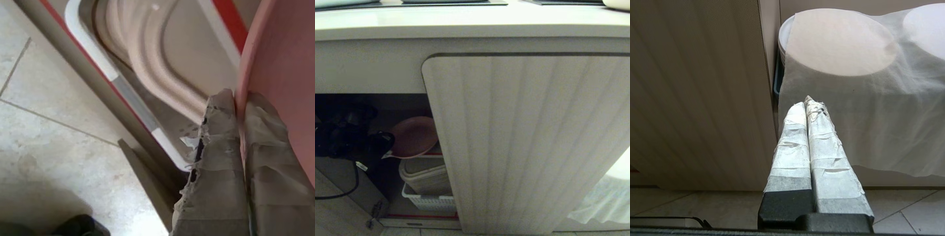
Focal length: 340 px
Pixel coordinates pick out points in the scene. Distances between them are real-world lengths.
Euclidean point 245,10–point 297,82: 0.043 metres
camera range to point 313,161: 0.173 metres
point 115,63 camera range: 0.369 metres
